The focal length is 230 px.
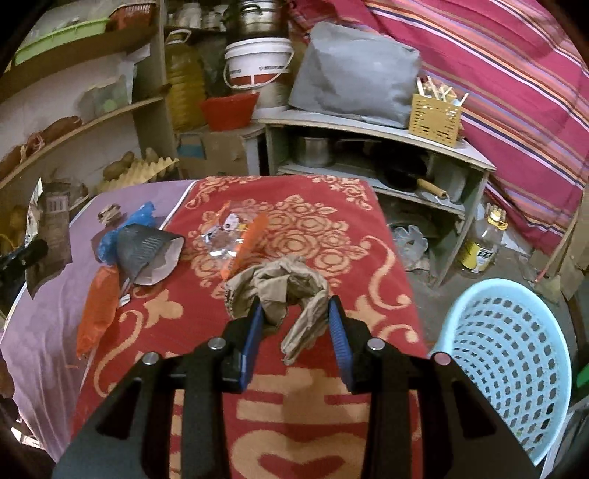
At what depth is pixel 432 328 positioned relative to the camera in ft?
2.258

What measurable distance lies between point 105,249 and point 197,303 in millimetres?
149

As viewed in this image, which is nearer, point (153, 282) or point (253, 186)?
point (153, 282)

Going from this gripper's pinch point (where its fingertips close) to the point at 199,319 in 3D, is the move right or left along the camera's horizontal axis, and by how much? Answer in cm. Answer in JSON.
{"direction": "left", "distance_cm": 9.7}

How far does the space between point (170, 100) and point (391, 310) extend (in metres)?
0.915

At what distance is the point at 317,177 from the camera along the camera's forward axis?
409mm

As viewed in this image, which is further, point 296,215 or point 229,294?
point 296,215

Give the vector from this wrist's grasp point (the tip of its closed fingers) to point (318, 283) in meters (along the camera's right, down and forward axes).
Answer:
(0.010, -0.016, -0.021)

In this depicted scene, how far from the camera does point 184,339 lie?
0.600 feet

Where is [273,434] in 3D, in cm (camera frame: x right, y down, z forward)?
(-1.6, 14.2, 12.1)

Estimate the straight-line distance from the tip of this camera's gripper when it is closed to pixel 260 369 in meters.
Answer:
0.083

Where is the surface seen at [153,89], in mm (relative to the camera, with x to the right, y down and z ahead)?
(-523, -559, 571)

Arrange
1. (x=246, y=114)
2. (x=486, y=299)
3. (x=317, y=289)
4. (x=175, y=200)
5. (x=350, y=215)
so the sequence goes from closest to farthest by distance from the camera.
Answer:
(x=317, y=289) → (x=486, y=299) → (x=350, y=215) → (x=175, y=200) → (x=246, y=114)

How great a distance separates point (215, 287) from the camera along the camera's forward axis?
0.233 meters

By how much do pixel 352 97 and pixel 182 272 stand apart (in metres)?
0.706

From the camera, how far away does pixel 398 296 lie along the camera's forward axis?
0.213 metres

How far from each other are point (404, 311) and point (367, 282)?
2.02 inches

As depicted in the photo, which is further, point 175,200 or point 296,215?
point 175,200

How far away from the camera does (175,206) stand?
1.184ft

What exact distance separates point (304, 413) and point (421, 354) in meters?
0.113

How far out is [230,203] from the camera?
35.7 cm

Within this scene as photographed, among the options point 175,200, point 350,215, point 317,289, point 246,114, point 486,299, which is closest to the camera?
point 317,289

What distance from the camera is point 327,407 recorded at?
0.452ft

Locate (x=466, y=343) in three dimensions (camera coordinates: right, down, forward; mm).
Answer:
(269, 161, 255)

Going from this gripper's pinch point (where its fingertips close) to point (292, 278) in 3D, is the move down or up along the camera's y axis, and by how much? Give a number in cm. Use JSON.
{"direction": "up", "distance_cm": 1.9}

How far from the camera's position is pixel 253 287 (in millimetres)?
113

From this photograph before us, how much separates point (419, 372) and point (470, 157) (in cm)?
66.8
